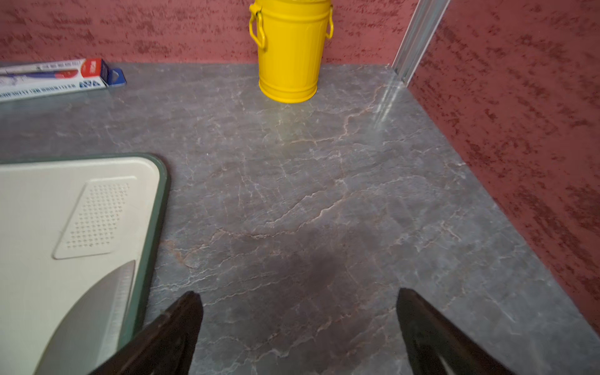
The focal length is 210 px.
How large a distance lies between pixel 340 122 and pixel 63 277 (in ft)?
1.04

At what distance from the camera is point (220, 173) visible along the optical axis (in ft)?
0.76

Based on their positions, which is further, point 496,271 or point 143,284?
point 496,271

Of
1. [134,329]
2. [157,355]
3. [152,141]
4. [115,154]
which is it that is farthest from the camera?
[152,141]

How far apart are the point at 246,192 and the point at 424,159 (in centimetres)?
23.0

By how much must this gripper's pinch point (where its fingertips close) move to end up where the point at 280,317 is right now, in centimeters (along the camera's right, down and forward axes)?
(-1.3, 4.3, 6.6)

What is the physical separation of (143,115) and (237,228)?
205 millimetres

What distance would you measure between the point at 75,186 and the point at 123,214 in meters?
0.06

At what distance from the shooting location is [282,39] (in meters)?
0.26

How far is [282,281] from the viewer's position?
0.575ft

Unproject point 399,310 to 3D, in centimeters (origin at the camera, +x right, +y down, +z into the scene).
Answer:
(4.7, 5.3, 9.6)

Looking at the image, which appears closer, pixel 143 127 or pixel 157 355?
pixel 157 355

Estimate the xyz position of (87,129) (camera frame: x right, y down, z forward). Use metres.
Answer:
(-0.253, -0.064, 0.253)

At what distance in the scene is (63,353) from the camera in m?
0.14

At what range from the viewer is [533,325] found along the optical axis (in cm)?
17.4

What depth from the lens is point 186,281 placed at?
0.556 feet

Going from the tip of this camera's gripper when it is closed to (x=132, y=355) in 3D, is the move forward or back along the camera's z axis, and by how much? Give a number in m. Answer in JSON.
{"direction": "back", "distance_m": 0.034}

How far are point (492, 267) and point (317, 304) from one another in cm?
17.3

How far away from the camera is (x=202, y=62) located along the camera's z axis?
1.201 feet

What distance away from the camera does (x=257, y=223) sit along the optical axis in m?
0.20

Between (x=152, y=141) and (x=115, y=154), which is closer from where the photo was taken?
(x=115, y=154)

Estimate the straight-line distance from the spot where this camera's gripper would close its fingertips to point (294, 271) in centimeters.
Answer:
8.7

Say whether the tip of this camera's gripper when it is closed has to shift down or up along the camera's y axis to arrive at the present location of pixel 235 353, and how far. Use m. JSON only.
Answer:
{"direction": "down", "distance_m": 0.059}

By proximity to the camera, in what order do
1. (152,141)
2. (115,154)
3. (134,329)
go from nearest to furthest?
(134,329)
(115,154)
(152,141)

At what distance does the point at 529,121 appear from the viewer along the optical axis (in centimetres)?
25.5

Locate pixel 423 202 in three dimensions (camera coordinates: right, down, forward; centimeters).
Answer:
(14.2, 1.6, 23.5)

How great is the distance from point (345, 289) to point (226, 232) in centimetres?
11.4
